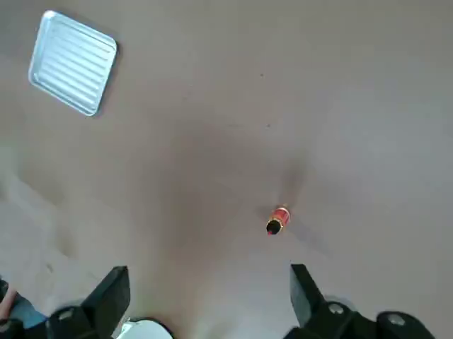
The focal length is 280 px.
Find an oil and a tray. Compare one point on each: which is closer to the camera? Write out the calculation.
Oil: at (277, 219), depth ≈ 47.8 cm
Tray: at (72, 62), depth ≈ 70.1 cm
Depths: 47.8 < 70.1
Closer to the camera: oil
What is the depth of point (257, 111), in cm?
55.6
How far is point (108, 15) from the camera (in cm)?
65.7
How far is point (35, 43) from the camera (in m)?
0.744
